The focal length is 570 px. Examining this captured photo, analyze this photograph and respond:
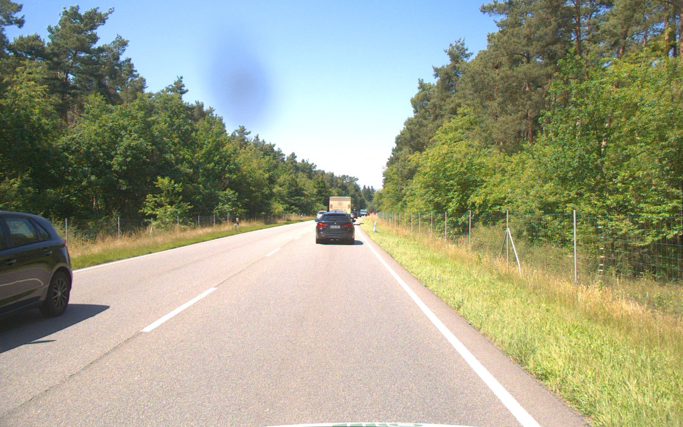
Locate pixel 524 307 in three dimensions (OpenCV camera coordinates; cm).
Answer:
(283, 148, 916)

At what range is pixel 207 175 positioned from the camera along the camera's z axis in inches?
2394

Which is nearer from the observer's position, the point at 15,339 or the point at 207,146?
the point at 15,339

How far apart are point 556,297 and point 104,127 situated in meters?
39.2

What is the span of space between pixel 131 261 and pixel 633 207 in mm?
16855

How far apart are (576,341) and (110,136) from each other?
42.0 metres

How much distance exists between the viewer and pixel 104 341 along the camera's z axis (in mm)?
6676

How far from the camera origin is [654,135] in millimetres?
19110

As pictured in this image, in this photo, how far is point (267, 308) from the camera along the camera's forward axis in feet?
29.9

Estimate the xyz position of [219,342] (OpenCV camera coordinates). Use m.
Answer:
(-1.49, 1.47, 6.68)

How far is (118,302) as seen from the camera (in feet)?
31.1

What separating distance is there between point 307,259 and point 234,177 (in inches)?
1731

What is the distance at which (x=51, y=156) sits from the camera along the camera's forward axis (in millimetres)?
32077

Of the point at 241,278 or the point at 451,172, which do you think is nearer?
the point at 241,278

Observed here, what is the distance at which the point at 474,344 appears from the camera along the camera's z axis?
6.76 m

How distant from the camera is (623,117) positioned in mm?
20988

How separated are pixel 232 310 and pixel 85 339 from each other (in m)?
2.47

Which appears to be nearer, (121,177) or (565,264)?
(565,264)

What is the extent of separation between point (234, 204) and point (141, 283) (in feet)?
166

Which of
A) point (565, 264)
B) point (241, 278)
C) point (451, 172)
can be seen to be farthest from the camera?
point (451, 172)

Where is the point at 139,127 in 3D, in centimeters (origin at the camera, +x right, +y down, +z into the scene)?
(-1566, -593, 4335)

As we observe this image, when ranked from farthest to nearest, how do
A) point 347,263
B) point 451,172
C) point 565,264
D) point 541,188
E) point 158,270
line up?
point 451,172
point 541,188
point 565,264
point 347,263
point 158,270

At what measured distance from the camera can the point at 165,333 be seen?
7105 mm
